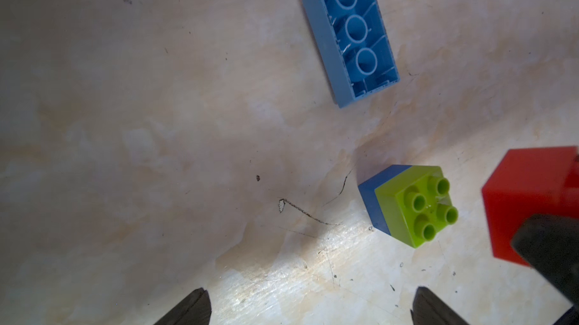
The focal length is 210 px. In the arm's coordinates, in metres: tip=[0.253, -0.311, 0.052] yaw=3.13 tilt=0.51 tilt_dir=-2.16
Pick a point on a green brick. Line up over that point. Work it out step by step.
Green brick: pixel (419, 211)
Going straight down, the gripper lands at: (289, 263)
Offset right in the picture: about 0.058 m
Offset up in the picture: about 0.035 m
Picture right, in the arm's axes = (cos(yaw), sin(yaw)) = (cos(3.13), sin(3.13)) = (-1.000, 0.012)
Picture up, in the arm's axes = (-sin(yaw), cos(yaw)) = (-0.012, -1.000)
Move = offset right * picture right + offset up * picture up = 0.058 * (-1.000, 0.012) + 0.035 * (-0.012, -1.000) = (-0.058, -0.034) m
New position = tip + move = (0.253, -0.311) + (-0.058, -0.034) = (0.195, -0.345) m
Length of the move = sqrt((-0.058)^2 + (-0.034)^2) = 0.067 m
Lined up already (within 0.02 m)? 0.067 >= 0.02, so no
